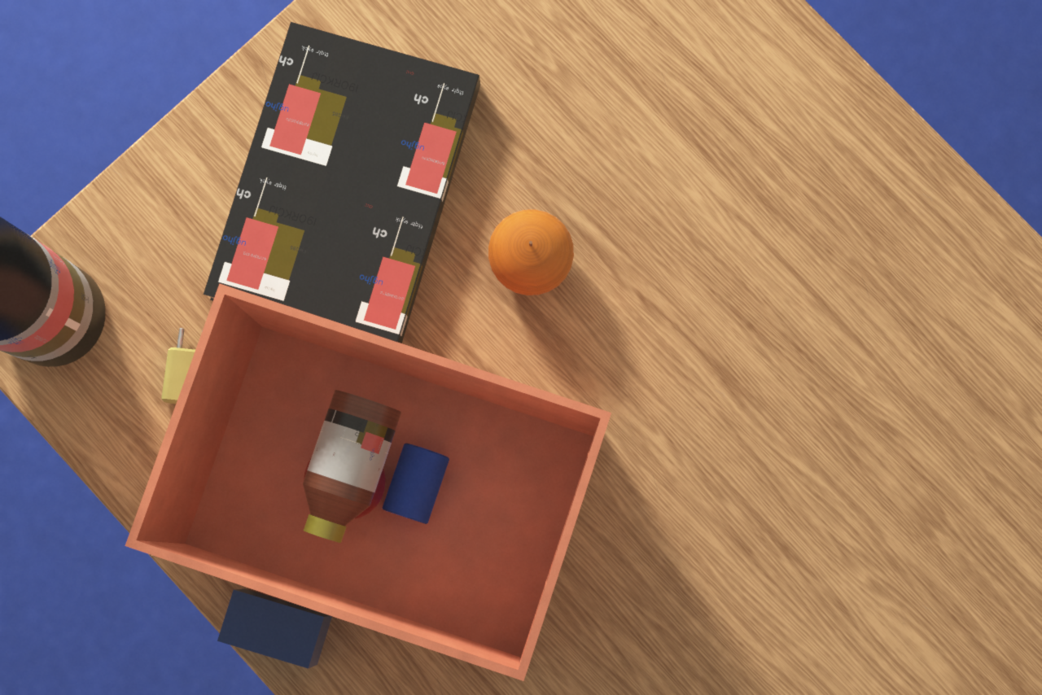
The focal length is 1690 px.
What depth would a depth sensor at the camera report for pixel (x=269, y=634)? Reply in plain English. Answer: Estimated at 1.3 meters.
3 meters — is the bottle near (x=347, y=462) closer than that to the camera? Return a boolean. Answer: True
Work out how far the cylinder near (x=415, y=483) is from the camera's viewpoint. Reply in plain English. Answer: 1.3 meters from the camera.
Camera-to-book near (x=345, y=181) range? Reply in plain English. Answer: I'd estimate 1.4 meters.
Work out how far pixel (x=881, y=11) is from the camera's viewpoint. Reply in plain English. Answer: About 2.2 meters from the camera.
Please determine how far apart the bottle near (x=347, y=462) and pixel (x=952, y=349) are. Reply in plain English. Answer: Approximately 0.5 meters.
